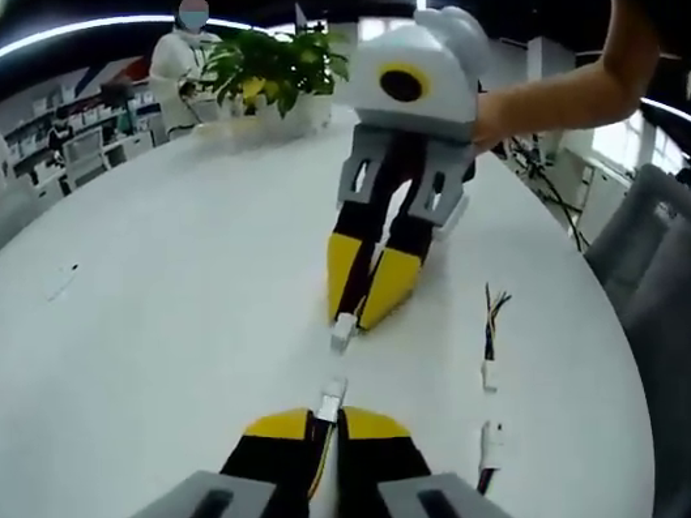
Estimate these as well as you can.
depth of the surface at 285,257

9 inches

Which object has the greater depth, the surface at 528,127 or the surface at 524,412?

the surface at 528,127

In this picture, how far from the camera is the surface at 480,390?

5 inches

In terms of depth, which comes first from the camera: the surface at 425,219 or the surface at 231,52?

the surface at 425,219

